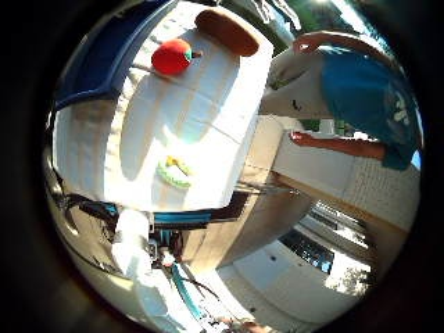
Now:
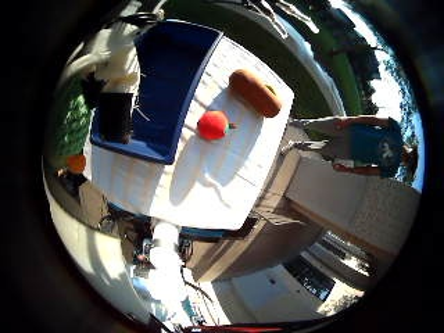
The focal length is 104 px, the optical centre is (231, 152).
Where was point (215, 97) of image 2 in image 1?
[178, 36]
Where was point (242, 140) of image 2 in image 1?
[214, 82]
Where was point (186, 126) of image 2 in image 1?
[138, 67]
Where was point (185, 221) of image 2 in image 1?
[147, 202]
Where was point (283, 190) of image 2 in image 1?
[270, 165]
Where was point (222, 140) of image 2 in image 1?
[187, 79]
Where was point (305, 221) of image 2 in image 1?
[295, 194]
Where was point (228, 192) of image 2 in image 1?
[202, 151]
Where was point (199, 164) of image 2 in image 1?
[154, 113]
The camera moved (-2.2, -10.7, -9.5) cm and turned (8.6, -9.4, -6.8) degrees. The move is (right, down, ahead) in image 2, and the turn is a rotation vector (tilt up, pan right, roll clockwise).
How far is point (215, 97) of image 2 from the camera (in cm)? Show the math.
In image 1: (178, 36)
Lens distortion: too large to triangulate
Depth by eye ≈ 30.4 cm
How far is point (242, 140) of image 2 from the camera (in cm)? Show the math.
In image 1: (214, 82)
Lens distortion: too large to triangulate
Depth by eye ≈ 35.7 cm
